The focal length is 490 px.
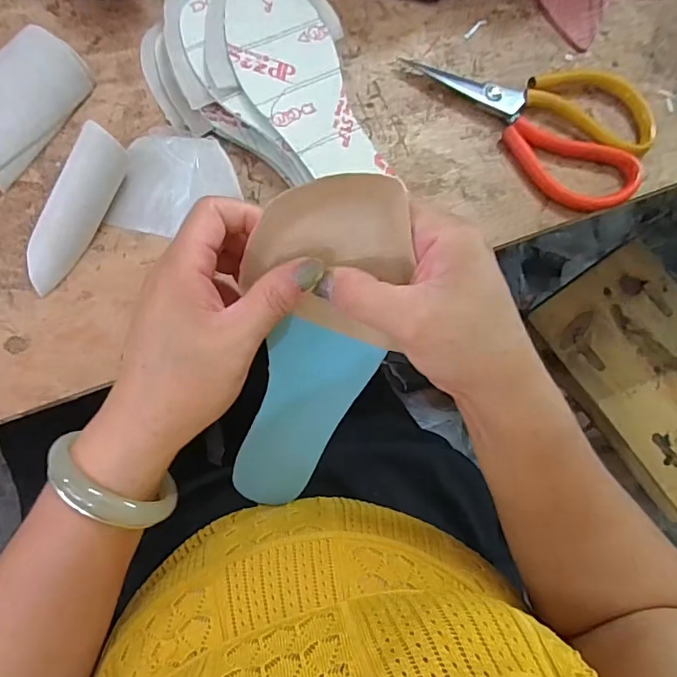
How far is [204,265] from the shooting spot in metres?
0.234

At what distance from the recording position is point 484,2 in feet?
1.427

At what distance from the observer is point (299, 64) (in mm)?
366

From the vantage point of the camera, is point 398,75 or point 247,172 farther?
point 398,75

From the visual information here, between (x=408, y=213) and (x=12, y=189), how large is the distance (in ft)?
0.909

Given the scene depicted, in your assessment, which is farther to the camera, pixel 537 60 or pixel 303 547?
pixel 537 60

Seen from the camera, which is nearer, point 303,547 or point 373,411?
point 303,547

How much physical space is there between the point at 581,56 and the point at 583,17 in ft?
0.100

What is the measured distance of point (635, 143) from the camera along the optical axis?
42.3 centimetres

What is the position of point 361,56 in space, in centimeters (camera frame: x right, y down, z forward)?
(1.4, -21.0, 40.7)

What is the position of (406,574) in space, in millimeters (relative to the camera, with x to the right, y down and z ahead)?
(40, 144, 292)

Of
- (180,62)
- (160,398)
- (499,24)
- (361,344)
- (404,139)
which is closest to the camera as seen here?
(160,398)

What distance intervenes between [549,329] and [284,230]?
1.657 ft

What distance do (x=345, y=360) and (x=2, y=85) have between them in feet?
0.974

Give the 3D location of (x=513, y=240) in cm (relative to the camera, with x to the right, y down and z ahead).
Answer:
(12.5, -6.9, 39.1)

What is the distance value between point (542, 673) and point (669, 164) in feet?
1.270

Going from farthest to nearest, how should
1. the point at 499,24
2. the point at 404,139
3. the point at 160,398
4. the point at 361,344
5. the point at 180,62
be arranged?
1. the point at 499,24
2. the point at 404,139
3. the point at 180,62
4. the point at 361,344
5. the point at 160,398

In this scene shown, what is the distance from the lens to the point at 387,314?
0.237 metres

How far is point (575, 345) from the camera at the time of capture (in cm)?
67.0

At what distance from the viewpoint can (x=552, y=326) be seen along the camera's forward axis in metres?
0.664

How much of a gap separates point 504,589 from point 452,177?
297 mm

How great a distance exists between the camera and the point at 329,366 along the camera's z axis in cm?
29.4

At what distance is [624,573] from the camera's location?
0.287 metres
